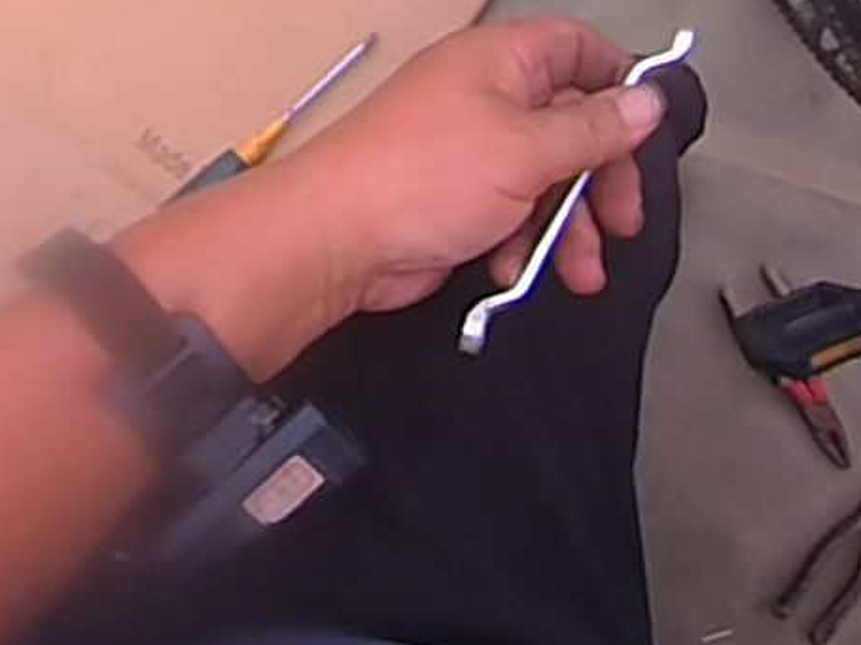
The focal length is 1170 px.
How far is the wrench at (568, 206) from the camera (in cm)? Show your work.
Edges: (681, 30), (464, 352)
True size parallel to the image plane ≈ 13.6 cm
Size in pixels = √((681 - 464)² + (352 - 30)²) = 388 px
Distance from the camera = focal length · true size / size in pixels = 1170 · 13.6 / 388 = 41.0 cm
